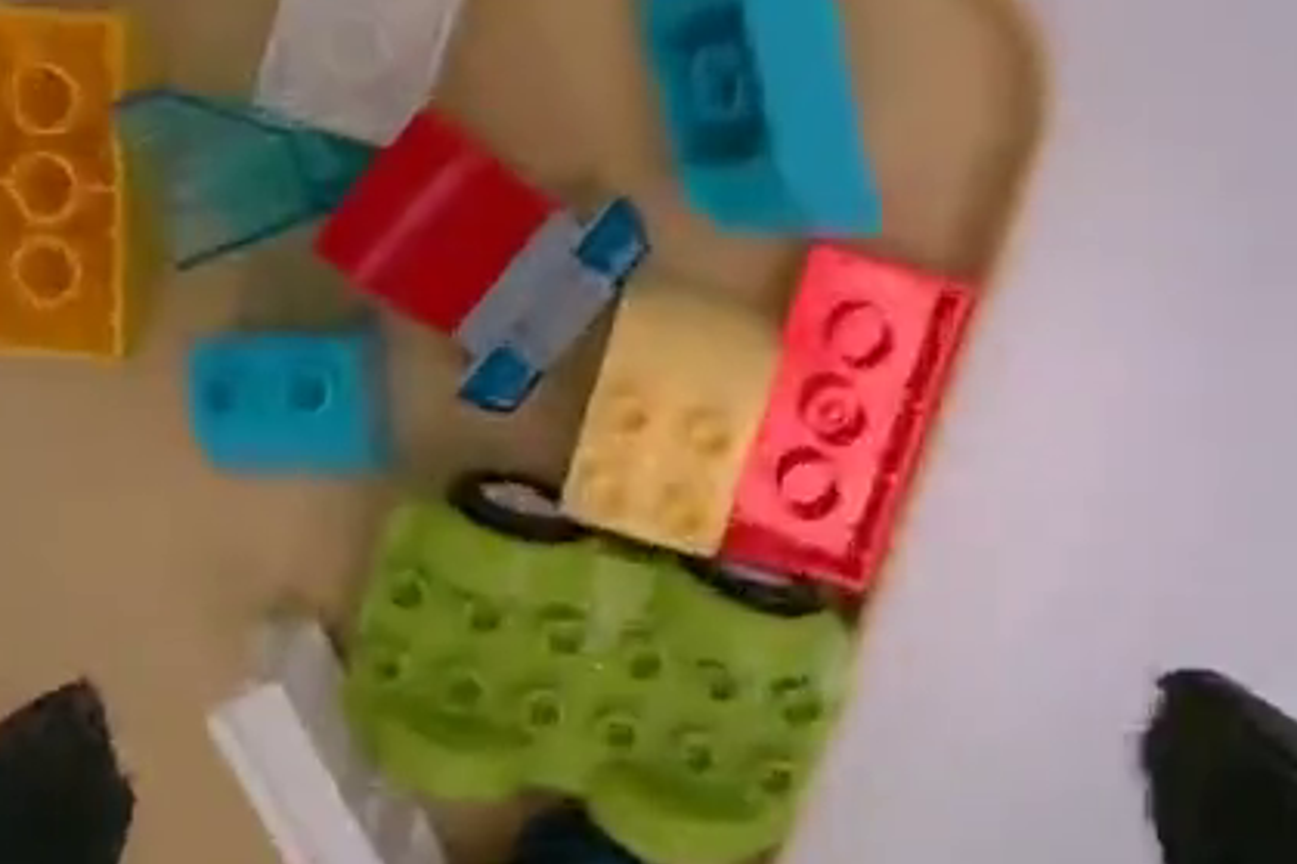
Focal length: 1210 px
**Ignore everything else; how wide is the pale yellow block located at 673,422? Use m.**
0.032 m.

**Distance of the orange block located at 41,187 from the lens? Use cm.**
23.1 cm.

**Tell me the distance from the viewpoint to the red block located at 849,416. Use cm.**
24.3 cm.

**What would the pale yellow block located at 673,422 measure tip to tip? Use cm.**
4.9 cm.

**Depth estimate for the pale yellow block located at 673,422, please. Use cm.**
23.7 cm.

